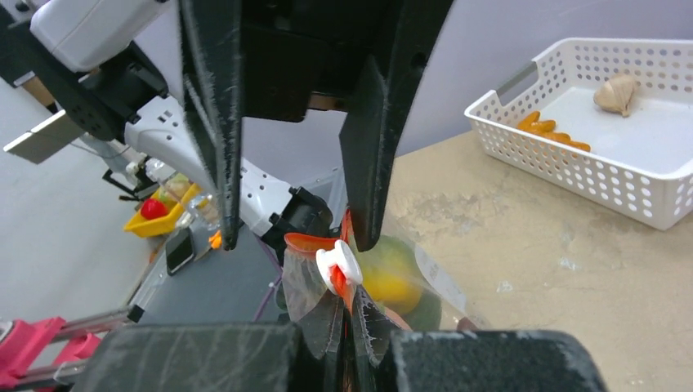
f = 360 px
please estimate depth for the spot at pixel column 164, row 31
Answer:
That's 56.5 centimeters.
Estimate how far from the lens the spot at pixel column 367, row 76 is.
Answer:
Its depth is about 15.8 centimeters.
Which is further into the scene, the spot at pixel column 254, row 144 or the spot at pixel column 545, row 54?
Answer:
I'd go with the spot at pixel column 254, row 144.
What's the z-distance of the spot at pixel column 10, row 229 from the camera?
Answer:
Roughly 191.8 centimeters from the viewpoint.
